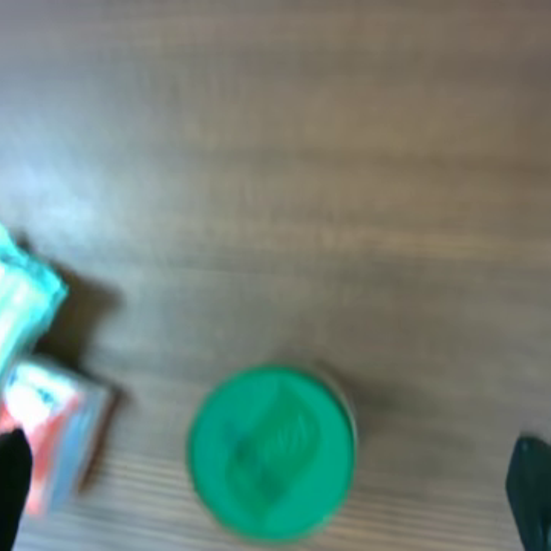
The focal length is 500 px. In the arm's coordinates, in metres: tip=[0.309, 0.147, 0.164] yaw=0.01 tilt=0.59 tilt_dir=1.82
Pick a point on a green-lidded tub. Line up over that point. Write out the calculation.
Green-lidded tub: at (271, 433)
Spot straight below the gripper: (306, 402)
Error right in the picture ≈ -0.013 m
Error up in the picture ≈ -0.012 m
Picture right, in the arm's axes = (cos(yaw), sin(yaw)) = (cos(0.01), sin(0.01)) = (1.000, 0.010)
Picture up, in the arm's axes = (-sin(yaw), cos(yaw)) = (-0.010, 1.000)
Move = error right × picture right + error up × picture up = -0.013 × (1.000, 0.010) + (-0.012) × (-0.010, 1.000) = (-0.013, -0.012) m
Target = tip + move = (0.309, 0.147) + (-0.013, -0.012) = (0.296, 0.135) m
Distance to move = √((-0.013)² + (-0.012)²) = 0.018 m
Already lined up (within 0.02 m)? 0.018 < 0.02, so yes
